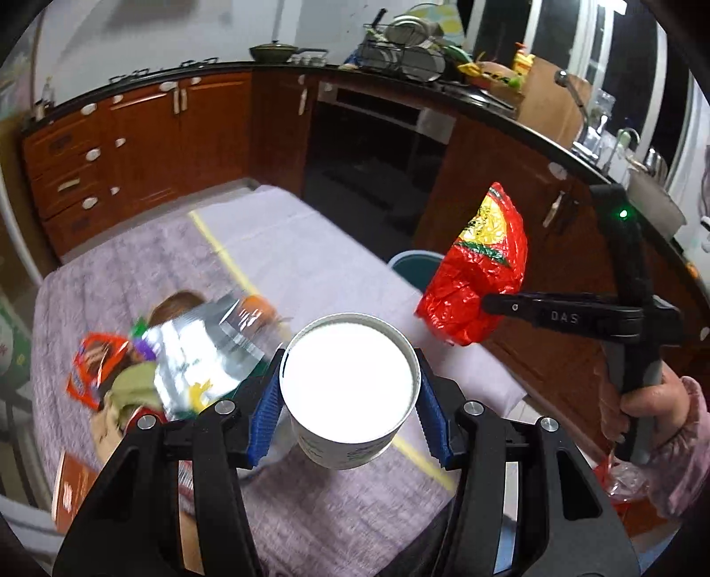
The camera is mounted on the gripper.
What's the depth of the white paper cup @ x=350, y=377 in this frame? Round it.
Roughly 10 centimeters.
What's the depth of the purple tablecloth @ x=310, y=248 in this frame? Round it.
Roughly 44 centimeters.
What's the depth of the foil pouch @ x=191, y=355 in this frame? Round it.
Roughly 19 centimeters.
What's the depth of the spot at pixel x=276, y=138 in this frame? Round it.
Roughly 118 centimeters.
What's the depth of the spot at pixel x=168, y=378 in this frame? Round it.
Roughly 17 centimeters.
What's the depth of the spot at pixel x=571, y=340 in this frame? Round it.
Roughly 62 centimeters.
